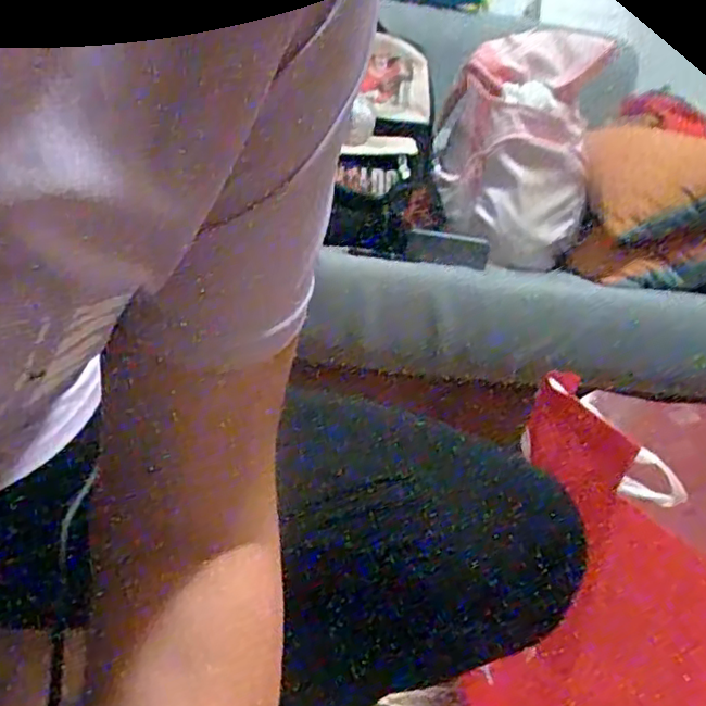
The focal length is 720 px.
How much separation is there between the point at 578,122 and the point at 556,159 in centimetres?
9.7

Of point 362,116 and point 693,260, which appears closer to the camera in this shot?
point 693,260

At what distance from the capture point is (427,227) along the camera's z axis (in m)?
1.131

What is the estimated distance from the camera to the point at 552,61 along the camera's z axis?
1.104 m

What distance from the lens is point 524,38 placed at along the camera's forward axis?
1.147 meters

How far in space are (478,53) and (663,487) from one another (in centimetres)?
81.6

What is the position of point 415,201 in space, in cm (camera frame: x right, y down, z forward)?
(10.0, -24.2, 115.8)

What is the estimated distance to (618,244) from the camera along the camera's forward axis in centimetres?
107.6

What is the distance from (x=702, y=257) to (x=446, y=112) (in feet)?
1.462

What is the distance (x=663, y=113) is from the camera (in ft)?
4.044

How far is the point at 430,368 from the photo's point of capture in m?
1.108

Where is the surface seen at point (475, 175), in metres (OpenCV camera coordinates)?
(0.182, -0.264, 1.076)

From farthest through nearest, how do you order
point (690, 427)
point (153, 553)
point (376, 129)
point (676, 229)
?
point (376, 129), point (676, 229), point (690, 427), point (153, 553)

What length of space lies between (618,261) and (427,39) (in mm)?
489

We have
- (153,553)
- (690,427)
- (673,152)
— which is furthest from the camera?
(673,152)

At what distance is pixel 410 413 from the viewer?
1134mm

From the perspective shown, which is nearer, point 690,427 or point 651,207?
point 690,427

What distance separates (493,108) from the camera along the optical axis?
1.078m

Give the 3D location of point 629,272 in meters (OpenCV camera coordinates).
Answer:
(0.389, -0.114, 1.020)

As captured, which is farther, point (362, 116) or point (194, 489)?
point (362, 116)

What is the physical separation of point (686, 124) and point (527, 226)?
0.346 meters

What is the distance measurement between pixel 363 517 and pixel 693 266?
0.638 metres

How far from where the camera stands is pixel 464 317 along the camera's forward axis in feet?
3.540
